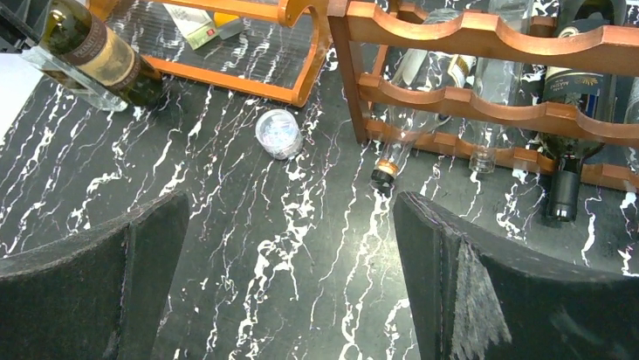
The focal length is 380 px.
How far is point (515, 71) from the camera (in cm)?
50.9
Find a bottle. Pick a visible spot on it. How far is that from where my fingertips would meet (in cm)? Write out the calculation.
Where the fingertips would meet: at (291, 199), depth ≈ 14.9 cm
Bottle: at (78, 38), depth ≈ 46.9 cm
Ahead = object depth - fingertip depth = 46.9 - 14.9 = 32.0 cm
Right of the fingertips ≈ -28.4 cm
Down from the fingertips ≈ -16.2 cm
Total distance = √(ahead² + right² + down²) = √(32.0² + (-28.4)² + (-16.2)²) = 45.7 cm
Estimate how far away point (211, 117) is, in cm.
62.3
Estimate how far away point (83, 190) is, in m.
0.622
